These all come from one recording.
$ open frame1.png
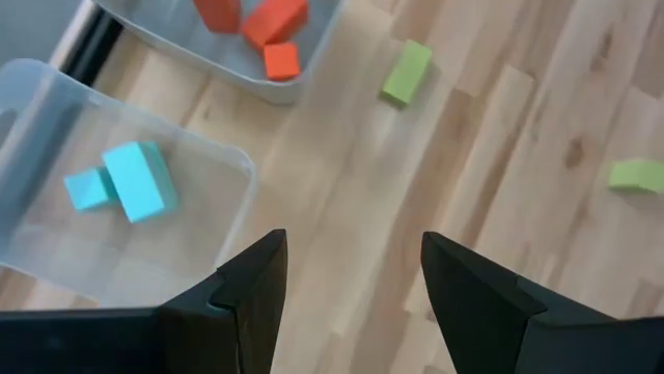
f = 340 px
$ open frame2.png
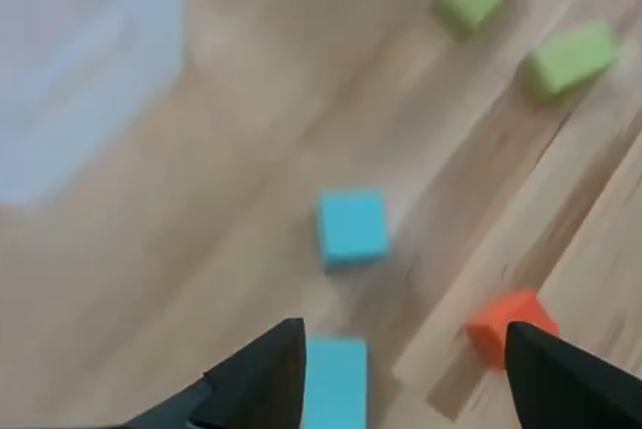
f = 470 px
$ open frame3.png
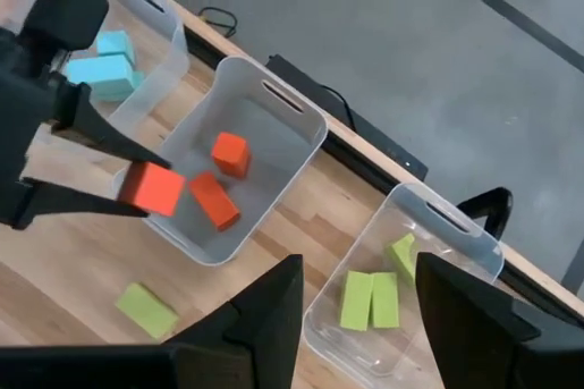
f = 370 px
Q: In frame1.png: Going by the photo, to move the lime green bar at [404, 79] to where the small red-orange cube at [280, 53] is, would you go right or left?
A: left
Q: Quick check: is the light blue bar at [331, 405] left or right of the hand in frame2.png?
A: left
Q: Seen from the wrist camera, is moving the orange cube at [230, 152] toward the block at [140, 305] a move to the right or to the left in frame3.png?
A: left
